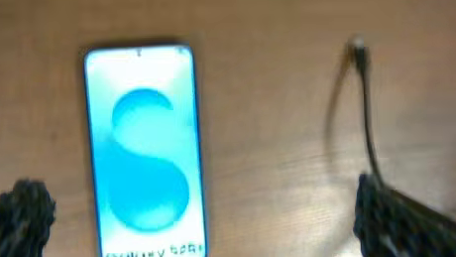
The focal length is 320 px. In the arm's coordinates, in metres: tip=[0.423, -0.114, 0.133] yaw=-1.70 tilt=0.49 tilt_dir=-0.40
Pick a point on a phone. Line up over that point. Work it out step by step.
Phone: at (146, 151)
Where the gripper would land: (177, 134)
Offset right in the picture ≈ -0.022 m
Offset up in the picture ≈ -0.012 m
Picture right, in the arm's axes = (cos(yaw), sin(yaw)) = (cos(-1.70), sin(-1.70)) = (-0.129, -0.992)
Picture up, in the arm's axes = (-sin(yaw), cos(yaw)) = (0.992, -0.129)
Move = offset right · picture right + offset up · picture up = -0.022 · (-0.129, -0.992) + (-0.012) · (0.992, -0.129) = (-0.009, 0.023) m
Target = tip + move = (0.423, -0.114) + (-0.009, 0.023) = (0.414, -0.091) m
Distance to move = √((-0.009)² + 0.023²) = 0.025 m
Already lined up (within 0.02 m)? 0.025 ≥ 0.02, so no
